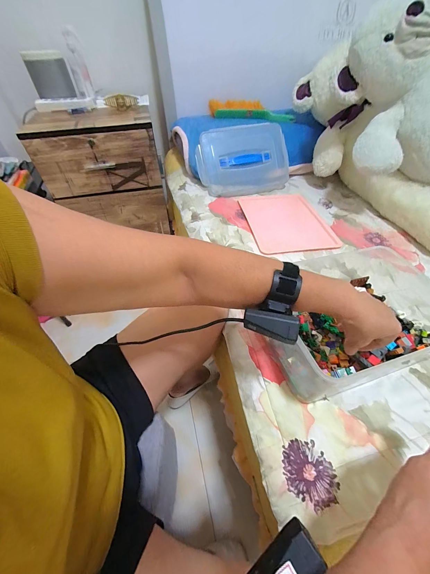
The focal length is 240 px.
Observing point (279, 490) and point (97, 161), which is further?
point (97, 161)

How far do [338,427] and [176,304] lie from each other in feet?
1.027

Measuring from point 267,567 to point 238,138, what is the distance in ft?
3.193

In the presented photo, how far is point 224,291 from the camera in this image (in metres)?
0.299

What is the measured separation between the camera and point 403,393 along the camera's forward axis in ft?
1.325

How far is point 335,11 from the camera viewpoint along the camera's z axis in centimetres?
96.1

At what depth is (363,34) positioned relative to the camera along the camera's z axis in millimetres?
580

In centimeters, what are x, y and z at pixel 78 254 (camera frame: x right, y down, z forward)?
(-11.7, -2.7, 20.2)

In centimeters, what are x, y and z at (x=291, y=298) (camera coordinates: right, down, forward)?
(9.6, 1.4, 29.7)

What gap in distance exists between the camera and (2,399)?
18.2cm

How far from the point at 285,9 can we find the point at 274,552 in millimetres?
1616

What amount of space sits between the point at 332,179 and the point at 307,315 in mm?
662

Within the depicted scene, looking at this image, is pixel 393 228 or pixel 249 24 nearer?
pixel 393 228

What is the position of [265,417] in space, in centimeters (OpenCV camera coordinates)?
(8.3, 21.3, 38.6)

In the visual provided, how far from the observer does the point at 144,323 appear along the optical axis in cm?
48.0

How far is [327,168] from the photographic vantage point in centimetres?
82.1

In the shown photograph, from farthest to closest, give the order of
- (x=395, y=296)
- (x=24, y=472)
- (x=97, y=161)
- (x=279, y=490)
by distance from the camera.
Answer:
(x=97, y=161) → (x=395, y=296) → (x=279, y=490) → (x=24, y=472)

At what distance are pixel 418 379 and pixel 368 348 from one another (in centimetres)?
13.8

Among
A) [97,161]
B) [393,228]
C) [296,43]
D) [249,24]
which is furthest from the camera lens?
[296,43]

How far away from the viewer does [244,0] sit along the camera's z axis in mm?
917

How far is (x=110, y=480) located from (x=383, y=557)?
1.059ft

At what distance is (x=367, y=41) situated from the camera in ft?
1.915

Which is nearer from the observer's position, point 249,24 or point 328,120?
point 328,120
